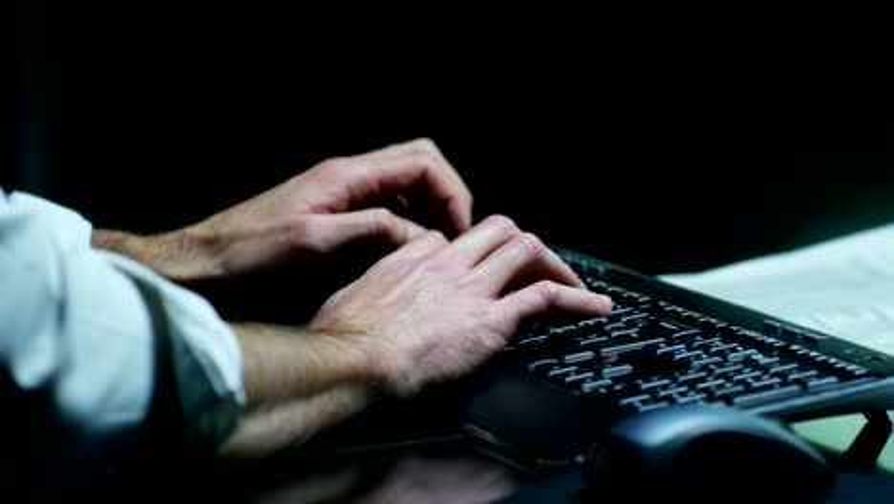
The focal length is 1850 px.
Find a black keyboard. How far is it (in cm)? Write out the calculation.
Pixel: (675, 357)
Endpoints: (514, 342), (870, 377)
Apparent span = sqrt((870 - 514)^2 + (377 - 342)^2) = 358 px
Actual span ≈ 23.0 cm
Distance from the camera = focal length * actual span / apparent span = 1850 * 23.0 / 358 = 118.9 cm
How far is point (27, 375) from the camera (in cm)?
100.8
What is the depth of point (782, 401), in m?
1.100
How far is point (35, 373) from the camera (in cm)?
101.0
